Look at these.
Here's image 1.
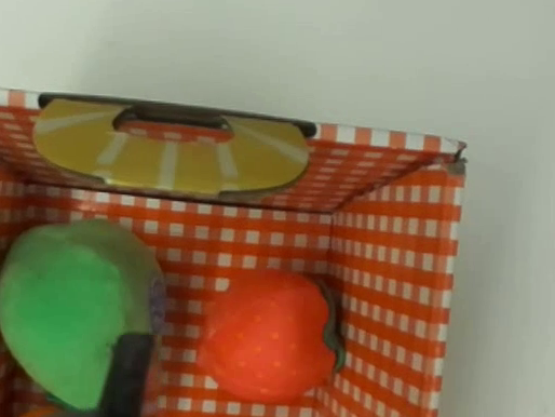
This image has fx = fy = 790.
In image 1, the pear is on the left.
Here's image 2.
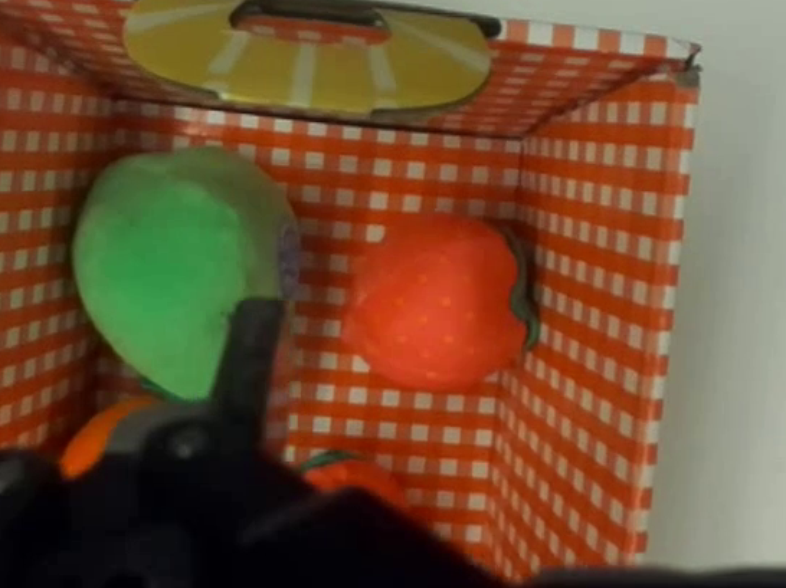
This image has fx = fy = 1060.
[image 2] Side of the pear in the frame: left.
